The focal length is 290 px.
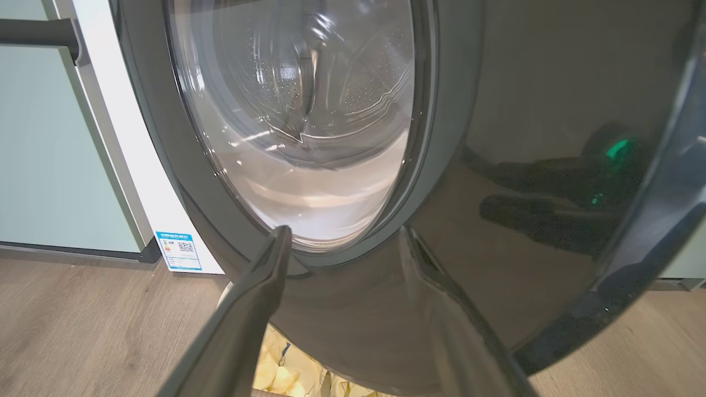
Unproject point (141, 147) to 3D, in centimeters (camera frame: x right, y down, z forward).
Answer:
(-31.9, -7.7, 41.5)

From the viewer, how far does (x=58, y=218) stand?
49.4 cm

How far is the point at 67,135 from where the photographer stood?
396 millimetres

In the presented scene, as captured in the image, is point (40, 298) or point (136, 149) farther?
point (40, 298)

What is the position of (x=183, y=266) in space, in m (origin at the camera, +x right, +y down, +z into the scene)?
(-0.358, 0.145, 0.593)

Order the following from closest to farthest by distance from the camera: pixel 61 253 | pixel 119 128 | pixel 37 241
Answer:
pixel 119 128
pixel 37 241
pixel 61 253

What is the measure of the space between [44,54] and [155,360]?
499 mm

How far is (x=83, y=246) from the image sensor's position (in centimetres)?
54.5

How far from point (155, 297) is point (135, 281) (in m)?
0.073

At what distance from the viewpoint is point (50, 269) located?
604mm

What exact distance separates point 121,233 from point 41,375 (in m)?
0.266

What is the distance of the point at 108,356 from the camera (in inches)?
18.96

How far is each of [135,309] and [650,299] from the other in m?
1.274

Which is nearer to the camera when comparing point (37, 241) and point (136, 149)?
point (136, 149)

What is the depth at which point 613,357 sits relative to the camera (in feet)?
1.983

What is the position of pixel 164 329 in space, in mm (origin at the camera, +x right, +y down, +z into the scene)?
(-361, 253, 532)

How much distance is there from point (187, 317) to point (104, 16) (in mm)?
515

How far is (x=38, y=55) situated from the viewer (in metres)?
0.326

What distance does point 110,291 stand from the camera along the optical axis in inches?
22.91

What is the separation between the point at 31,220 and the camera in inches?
19.45

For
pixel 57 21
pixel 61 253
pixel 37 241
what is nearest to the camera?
pixel 57 21

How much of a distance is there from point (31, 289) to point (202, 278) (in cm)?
36.2

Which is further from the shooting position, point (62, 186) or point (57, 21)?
point (62, 186)
